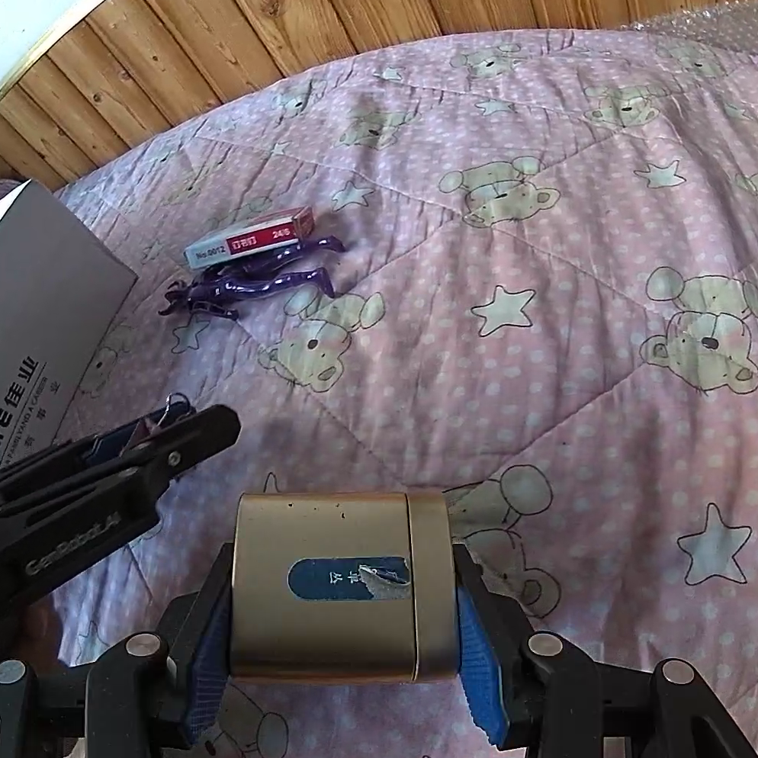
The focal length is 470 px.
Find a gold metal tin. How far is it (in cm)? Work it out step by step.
Location: (340, 588)
Edges: (232, 589), (454, 587)
Size in pixels = √((454 - 232)² + (589 - 587)²) = 222 px
Actual size ≈ 4.9 cm
Depth = focal length · actual size / size in pixels = 470 · 4.9 / 222 = 10.4 cm
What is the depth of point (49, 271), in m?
0.261
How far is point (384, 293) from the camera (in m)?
0.214
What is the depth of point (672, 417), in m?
0.136
